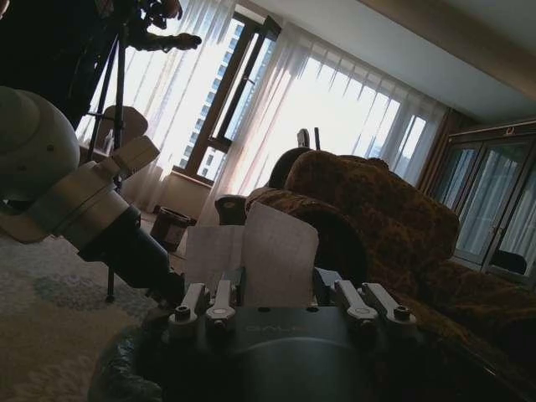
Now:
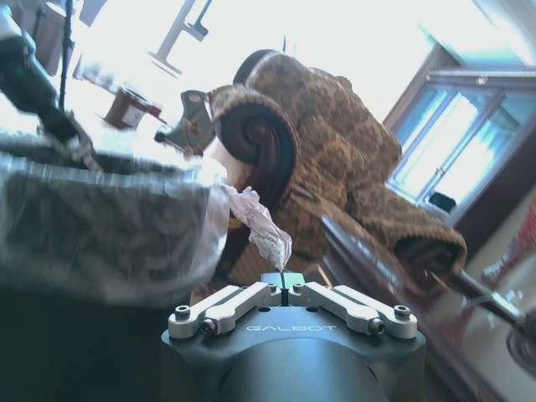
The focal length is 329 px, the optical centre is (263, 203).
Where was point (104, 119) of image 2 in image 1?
hidden
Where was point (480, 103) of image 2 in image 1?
[516, 154]
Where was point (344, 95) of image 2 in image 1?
[385, 178]
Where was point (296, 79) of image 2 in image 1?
[334, 172]
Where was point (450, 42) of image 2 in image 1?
[458, 103]
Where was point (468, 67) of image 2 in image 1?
[488, 122]
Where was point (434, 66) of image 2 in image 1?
[451, 129]
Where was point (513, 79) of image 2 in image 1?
out of view
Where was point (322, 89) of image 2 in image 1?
[361, 176]
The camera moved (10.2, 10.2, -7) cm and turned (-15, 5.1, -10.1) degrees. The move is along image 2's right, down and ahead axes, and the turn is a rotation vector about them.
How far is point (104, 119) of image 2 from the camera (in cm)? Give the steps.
Same point in image 1: hidden, so can't triangulate
Depth by eye ≈ 225.6 cm
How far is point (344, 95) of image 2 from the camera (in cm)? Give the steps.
Same point in image 1: (385, 178)
Lens distortion: small
With the camera's turn undone = (385, 178) rotated by (15, -5.1, 10.1) degrees = (368, 110)
Parallax in x = 368 - 344 = 24 px
Pixels from centre = 368 - 263 = 105 px
Depth = (focal length * move right - pixels from centre * move ahead) / parallax = (329 * 10.2 - 105 * (-7)) / 24 = (3355.8 - (-735)) / 24 = 4090.8 / 24 = 170.5 cm
